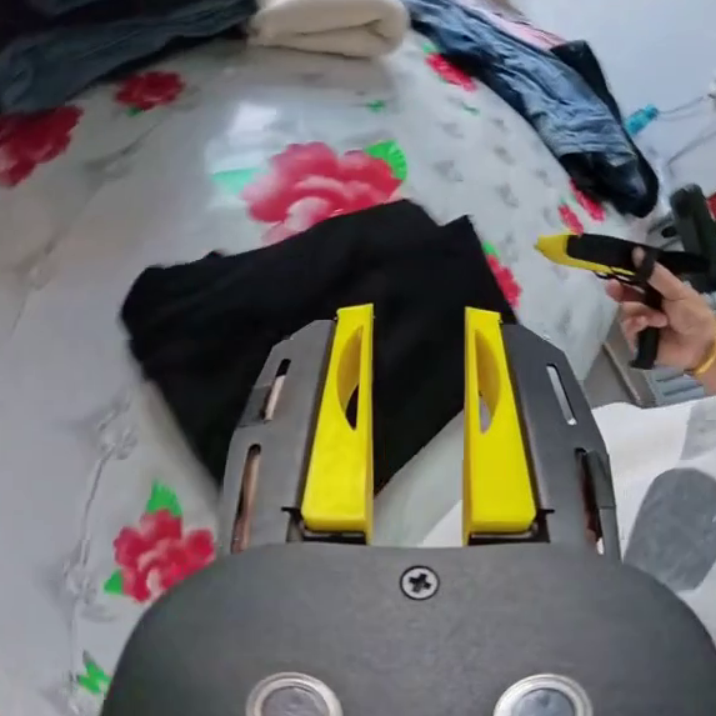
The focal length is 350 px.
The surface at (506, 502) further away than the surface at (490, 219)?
No
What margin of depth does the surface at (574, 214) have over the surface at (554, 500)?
From the viewpoint, the surface at (574, 214) is farther than the surface at (554, 500) by approximately 43.0 centimeters.
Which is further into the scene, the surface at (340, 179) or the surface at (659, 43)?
From the camera's viewpoint, the farther of the surface at (340, 179) and the surface at (659, 43) is the surface at (659, 43).
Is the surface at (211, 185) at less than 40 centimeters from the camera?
Yes
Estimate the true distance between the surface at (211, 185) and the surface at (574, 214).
The vector from the surface at (211, 185) to the surface at (574, 214) has a length of 55.8 centimeters.
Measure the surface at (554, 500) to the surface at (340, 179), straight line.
Measured point to point, the surface at (554, 500) and the surface at (340, 179) are 31.5 centimeters apart.
